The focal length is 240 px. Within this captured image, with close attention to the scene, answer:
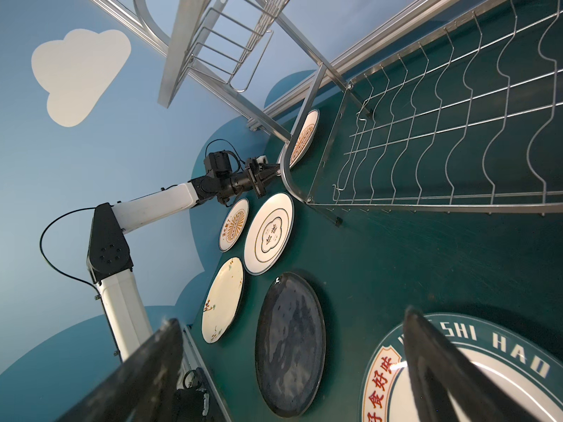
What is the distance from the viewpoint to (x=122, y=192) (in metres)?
0.69

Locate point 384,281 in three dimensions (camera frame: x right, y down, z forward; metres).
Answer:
(0.139, 0.087, 0.321)

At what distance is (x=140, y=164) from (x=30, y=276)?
1.172 feet

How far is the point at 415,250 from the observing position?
0.30 meters

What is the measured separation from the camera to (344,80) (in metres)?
0.42

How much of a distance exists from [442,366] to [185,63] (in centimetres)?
25.2

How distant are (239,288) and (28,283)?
512 millimetres

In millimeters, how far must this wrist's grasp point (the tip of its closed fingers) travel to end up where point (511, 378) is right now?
223

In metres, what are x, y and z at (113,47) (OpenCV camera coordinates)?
(-0.486, -0.442, 0.667)

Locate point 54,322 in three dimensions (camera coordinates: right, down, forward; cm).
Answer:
(-57.6, 26.3, 62.7)

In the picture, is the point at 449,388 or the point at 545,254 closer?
the point at 449,388

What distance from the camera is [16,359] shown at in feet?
1.96

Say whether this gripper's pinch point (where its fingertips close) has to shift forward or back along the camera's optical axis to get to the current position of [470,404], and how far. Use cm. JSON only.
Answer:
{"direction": "back", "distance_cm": 3.6}

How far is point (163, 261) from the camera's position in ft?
2.49

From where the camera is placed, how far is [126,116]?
68.9 cm

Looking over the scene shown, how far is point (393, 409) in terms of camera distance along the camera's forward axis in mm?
253

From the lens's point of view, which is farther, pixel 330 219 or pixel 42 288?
pixel 42 288

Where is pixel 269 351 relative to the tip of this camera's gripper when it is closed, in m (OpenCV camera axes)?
(-0.023, 0.191, 0.345)

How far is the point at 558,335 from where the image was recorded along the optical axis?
0.622 ft

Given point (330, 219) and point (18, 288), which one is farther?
point (18, 288)

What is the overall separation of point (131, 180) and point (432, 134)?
2.474 feet

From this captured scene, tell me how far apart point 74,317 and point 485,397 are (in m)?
0.86

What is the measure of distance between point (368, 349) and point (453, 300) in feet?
0.38

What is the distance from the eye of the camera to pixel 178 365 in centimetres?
9.2

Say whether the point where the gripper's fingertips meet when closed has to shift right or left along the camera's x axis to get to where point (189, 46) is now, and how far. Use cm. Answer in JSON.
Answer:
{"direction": "left", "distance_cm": 7.2}

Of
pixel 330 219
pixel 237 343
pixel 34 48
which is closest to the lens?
pixel 330 219

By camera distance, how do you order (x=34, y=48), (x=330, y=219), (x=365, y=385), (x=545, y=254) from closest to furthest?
(x=545, y=254) → (x=365, y=385) → (x=330, y=219) → (x=34, y=48)
